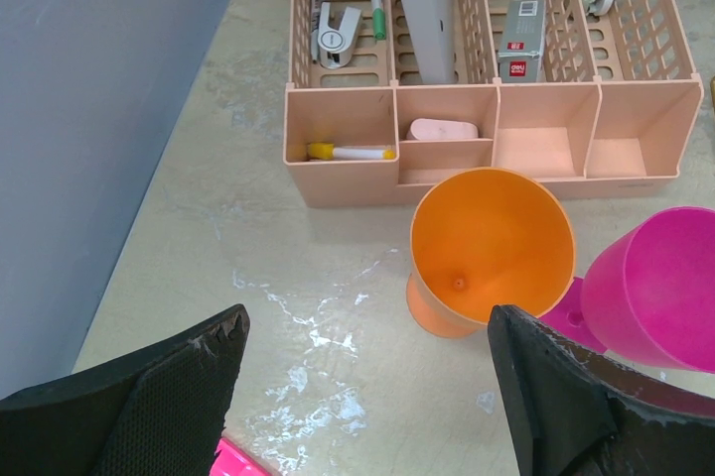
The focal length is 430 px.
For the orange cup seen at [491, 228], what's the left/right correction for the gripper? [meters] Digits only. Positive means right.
0.067
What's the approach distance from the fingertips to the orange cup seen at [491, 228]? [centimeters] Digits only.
11.0
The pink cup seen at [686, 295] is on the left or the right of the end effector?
right
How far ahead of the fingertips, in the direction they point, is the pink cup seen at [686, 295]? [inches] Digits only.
2.7
